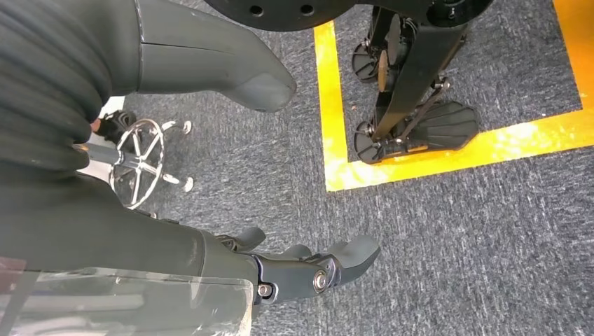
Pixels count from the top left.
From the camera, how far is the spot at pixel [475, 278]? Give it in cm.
55.1
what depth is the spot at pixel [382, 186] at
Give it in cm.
68.3
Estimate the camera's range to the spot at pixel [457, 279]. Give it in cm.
56.7
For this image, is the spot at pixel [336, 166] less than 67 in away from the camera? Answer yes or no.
yes
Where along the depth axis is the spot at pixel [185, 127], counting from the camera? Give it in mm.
1166
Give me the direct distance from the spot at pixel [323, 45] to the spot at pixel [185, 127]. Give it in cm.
62.1
